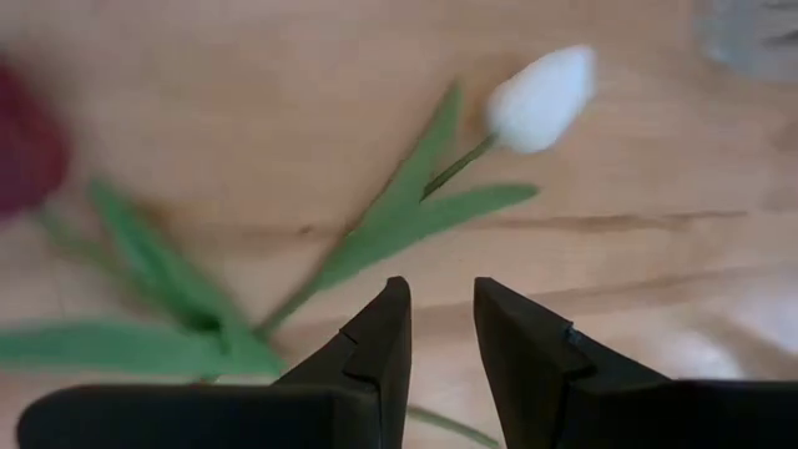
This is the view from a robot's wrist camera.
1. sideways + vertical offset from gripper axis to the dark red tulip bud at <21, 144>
left by 0.134 metres; up by 0.037 metres
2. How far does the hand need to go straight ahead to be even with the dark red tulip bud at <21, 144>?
about 0.035 metres
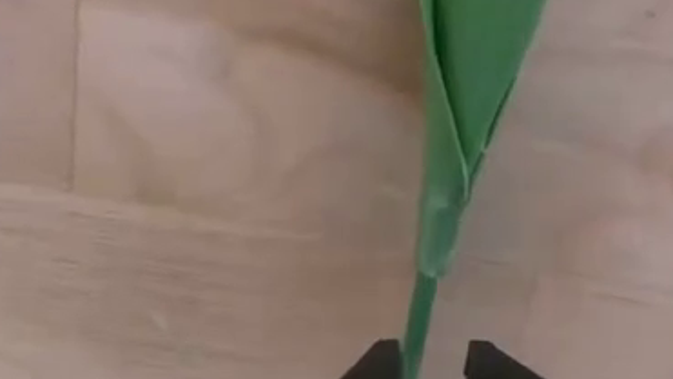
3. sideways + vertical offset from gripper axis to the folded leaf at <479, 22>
right by 0.005 metres; up by 0.059 metres
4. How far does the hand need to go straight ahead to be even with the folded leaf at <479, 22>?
about 0.006 metres
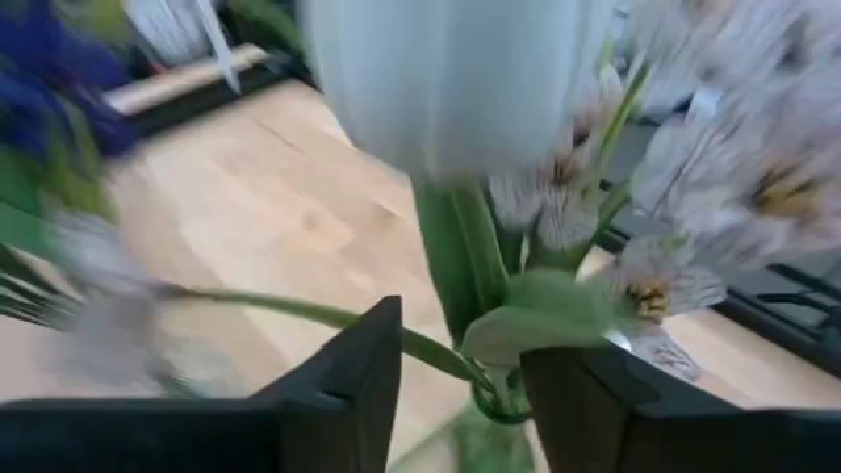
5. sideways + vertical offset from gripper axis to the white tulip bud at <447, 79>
left by 0.007 metres; up by 0.056 metres
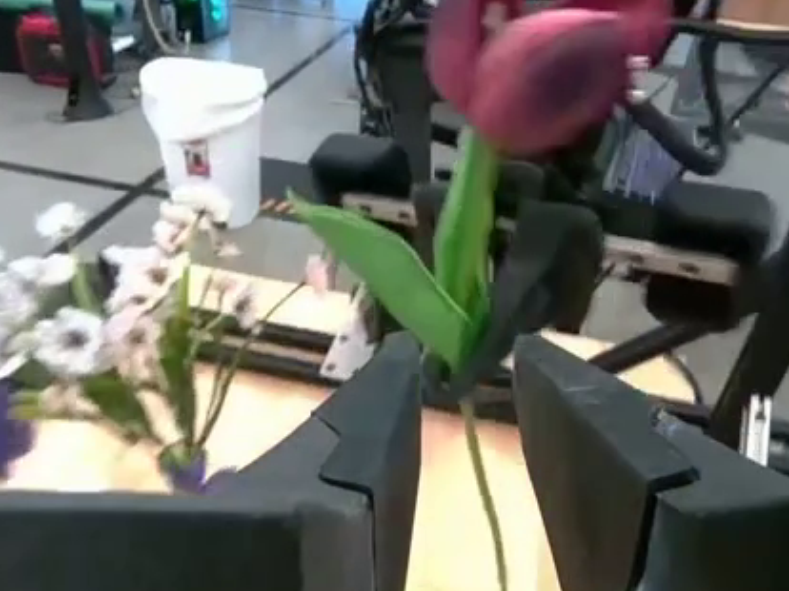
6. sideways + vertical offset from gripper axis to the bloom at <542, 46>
right by 0.027 metres; up by 0.054 metres
